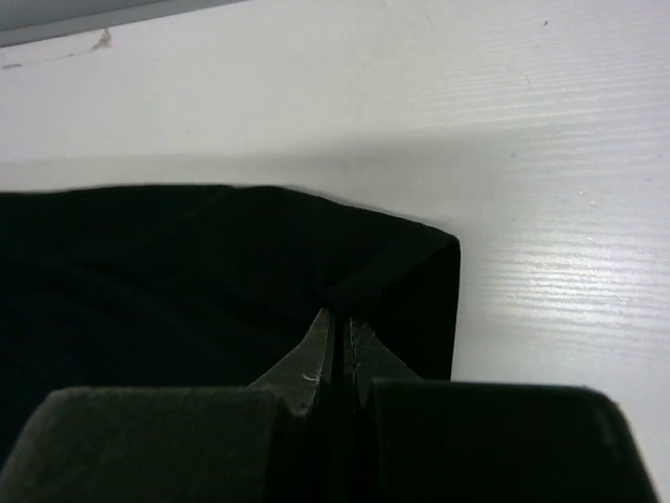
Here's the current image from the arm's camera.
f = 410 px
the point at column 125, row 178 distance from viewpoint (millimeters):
278
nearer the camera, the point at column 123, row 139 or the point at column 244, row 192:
point at column 244, row 192
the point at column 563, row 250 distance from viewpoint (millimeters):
200
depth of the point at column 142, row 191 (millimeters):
265
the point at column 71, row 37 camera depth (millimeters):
290
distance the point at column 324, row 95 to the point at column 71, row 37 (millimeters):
202
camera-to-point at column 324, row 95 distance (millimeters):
235
